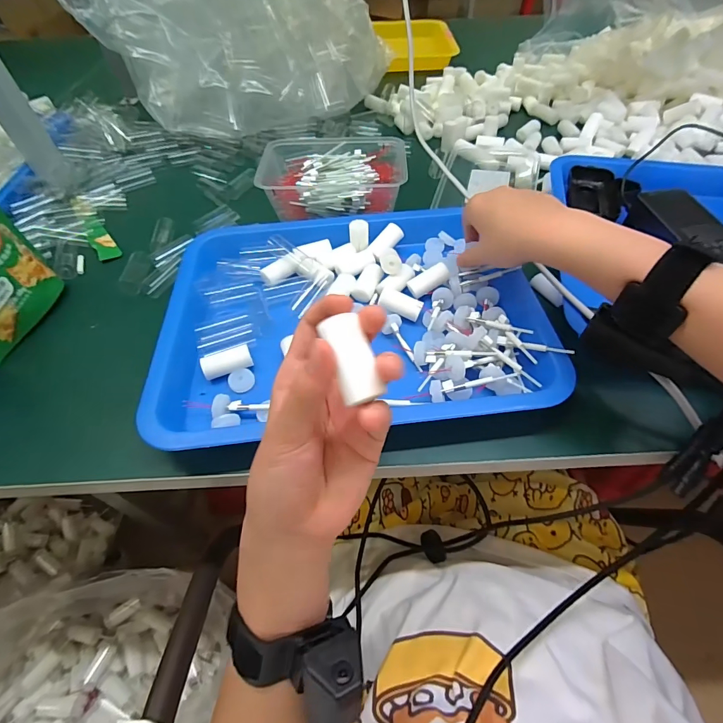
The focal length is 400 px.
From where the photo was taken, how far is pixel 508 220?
0.286m

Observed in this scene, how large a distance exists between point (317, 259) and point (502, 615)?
0.375 meters

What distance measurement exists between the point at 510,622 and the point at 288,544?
9.52 inches

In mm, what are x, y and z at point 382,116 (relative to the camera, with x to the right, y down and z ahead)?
(35, -408, 647)

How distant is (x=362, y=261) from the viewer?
1.349 feet

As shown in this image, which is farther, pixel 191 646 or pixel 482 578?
pixel 482 578

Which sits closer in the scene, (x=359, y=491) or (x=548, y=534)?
(x=359, y=491)

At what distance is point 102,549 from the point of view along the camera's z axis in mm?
714

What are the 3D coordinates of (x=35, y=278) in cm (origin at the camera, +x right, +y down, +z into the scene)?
(-31.8, -8.2, 39.5)

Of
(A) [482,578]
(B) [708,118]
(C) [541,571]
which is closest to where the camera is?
(A) [482,578]

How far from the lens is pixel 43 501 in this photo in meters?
0.716

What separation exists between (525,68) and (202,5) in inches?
21.21

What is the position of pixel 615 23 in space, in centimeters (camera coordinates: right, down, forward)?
(49.8, -66.1, 74.5)

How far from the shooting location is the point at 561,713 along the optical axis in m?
0.293

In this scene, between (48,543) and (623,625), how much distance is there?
828mm

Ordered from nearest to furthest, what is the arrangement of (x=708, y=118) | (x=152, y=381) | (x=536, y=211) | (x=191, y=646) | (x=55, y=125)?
(x=536, y=211), (x=152, y=381), (x=191, y=646), (x=708, y=118), (x=55, y=125)

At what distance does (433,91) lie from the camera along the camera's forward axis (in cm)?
65.2

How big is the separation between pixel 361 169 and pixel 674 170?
15.26 inches

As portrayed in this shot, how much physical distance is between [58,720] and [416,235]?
74.2 centimetres

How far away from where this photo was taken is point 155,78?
0.528 meters

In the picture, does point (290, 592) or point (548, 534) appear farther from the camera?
point (548, 534)

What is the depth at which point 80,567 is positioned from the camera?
68.8 cm

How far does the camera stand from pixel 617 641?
341 mm
